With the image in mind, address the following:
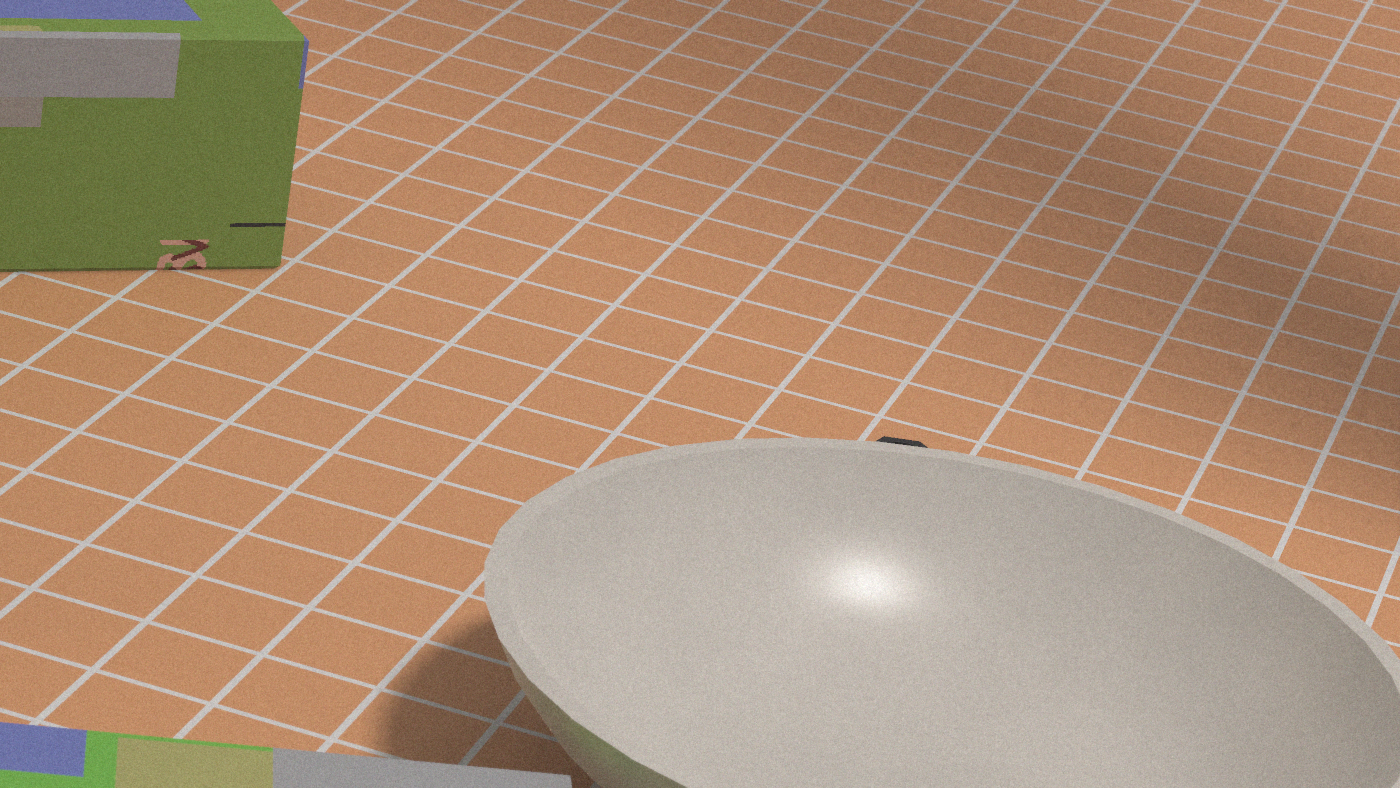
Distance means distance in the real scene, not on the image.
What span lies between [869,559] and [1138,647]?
0.126ft

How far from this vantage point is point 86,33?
643 mm

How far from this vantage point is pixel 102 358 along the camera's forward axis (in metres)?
0.630

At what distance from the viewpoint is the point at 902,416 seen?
0.658m

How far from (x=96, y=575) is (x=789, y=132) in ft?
0.804

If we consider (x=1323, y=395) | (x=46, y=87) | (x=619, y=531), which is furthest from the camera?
(x=1323, y=395)

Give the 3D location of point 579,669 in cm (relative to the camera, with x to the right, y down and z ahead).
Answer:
(-1.5, 3.5, 53.1)

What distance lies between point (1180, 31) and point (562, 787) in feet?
1.393

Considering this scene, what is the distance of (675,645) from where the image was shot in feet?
1.807

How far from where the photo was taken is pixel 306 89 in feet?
2.477

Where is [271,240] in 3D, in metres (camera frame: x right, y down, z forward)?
(-0.068, -0.024, 0.670)

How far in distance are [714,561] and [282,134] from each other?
0.450 feet

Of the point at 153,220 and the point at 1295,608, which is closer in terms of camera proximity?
the point at 1295,608

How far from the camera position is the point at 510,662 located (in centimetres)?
50.4

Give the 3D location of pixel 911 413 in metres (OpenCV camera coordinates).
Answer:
(0.033, 0.003, 0.660)

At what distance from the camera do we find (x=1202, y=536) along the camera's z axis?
22.28 inches

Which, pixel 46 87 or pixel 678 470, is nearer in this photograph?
pixel 678 470

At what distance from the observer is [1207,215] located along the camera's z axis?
770mm

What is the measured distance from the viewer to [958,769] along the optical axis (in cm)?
54.1

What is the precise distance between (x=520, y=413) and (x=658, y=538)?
8.3cm

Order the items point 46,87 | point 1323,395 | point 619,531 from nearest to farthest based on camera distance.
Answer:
point 619,531 < point 46,87 < point 1323,395

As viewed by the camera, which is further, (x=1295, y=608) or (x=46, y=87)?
(x=46, y=87)

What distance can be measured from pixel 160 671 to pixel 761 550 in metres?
0.083
